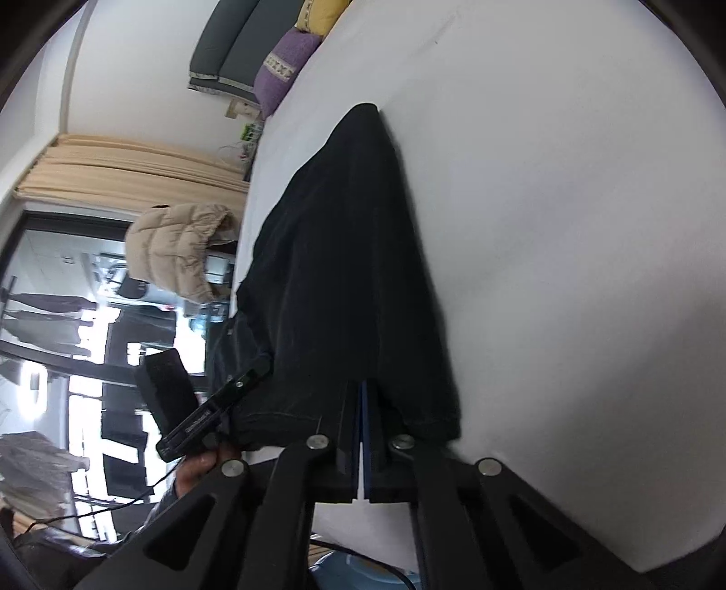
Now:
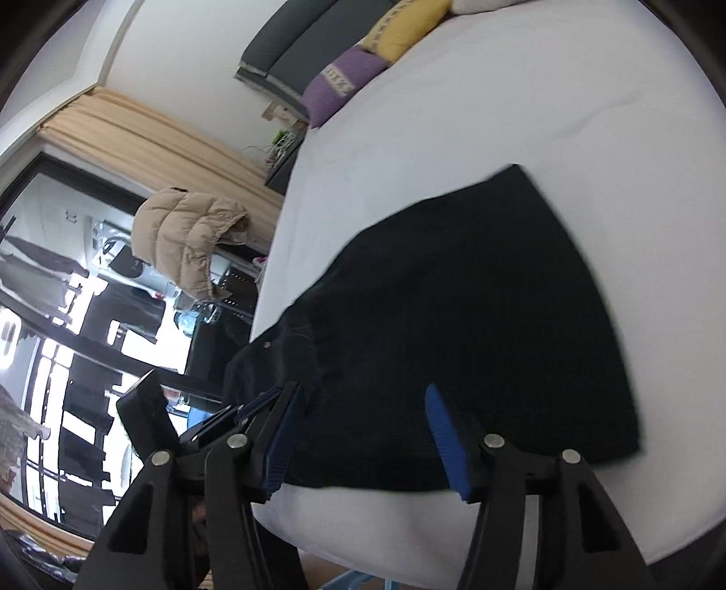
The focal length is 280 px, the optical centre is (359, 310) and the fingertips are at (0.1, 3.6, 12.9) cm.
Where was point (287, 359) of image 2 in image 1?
[240, 344]
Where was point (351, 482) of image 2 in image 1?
[287, 441]
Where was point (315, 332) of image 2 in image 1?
[246, 315]
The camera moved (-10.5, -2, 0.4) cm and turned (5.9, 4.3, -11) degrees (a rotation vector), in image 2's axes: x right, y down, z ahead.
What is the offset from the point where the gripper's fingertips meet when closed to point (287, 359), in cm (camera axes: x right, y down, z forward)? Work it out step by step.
Same point in image 1: (240, 344)
Lens distortion: too large to triangulate
Depth ≈ 31.4 cm
Right of the camera ≈ -8.4 cm
Down from the camera ≈ 5.7 cm
Offset = (right, down, depth) − fingertips = (-8.4, 5.7, 31.4) − (0.1, 3.6, 12.9) = (-8.5, 2.1, 18.5) cm
Between the fingers? no
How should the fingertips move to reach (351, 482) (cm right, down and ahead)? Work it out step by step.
Same point in image 1: (287, 441)
Lens distortion: too large to triangulate
Depth ≈ 19.3 cm
Right of the camera ≈ -0.7 cm
Down from the camera ≈ 13.8 cm
Offset = (right, down, depth) − fingertips = (-0.7, 13.8, 19.3) − (0.1, 3.6, 12.9) = (-0.8, 10.2, 6.4) cm
Between the fingers? no
